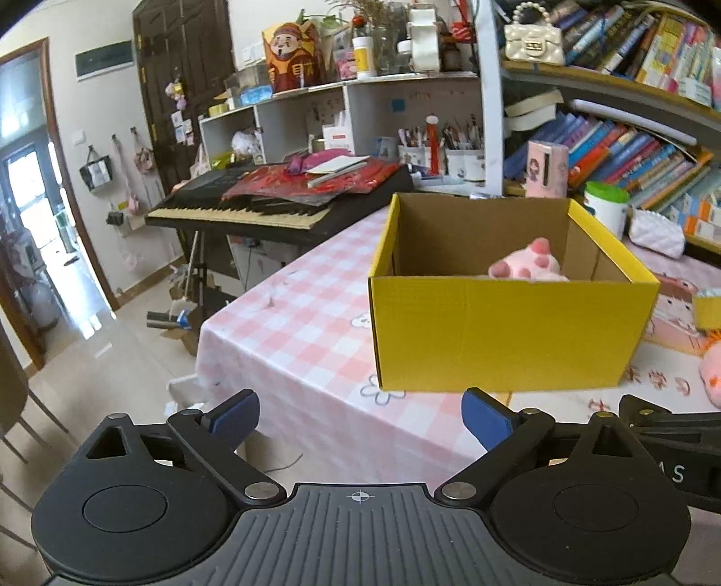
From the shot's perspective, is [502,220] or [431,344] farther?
[502,220]

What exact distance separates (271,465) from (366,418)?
0.894 meters

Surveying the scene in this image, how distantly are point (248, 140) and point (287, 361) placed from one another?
45.70 inches

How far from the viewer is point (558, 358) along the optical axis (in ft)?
0.791

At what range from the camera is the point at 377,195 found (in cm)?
68.9

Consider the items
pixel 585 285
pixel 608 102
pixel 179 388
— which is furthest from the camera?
pixel 179 388

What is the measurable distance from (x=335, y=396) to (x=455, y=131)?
0.828 meters

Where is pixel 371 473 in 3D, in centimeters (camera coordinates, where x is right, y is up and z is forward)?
(1.1, -17.8, 33.9)

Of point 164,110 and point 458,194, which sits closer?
point 458,194

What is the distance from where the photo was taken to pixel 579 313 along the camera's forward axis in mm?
214

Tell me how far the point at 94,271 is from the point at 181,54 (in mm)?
1561

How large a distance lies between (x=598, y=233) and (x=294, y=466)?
1.043m

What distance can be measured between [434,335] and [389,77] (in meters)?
0.754

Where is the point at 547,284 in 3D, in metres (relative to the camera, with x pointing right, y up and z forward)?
(0.127, 0.018, 0.206)

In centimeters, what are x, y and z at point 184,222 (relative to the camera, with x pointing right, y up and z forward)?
(-53.8, 26.7, 89.0)

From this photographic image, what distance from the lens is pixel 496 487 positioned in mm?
61

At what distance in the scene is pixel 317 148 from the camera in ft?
3.436

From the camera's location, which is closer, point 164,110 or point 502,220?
point 502,220

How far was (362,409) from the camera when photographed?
0.282 meters

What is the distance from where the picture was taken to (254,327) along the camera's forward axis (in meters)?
0.397

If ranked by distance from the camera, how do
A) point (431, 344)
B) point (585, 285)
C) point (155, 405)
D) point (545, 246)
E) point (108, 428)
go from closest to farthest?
1. point (108, 428)
2. point (585, 285)
3. point (431, 344)
4. point (545, 246)
5. point (155, 405)

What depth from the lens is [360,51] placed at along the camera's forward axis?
0.687 m

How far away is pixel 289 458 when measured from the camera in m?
1.030
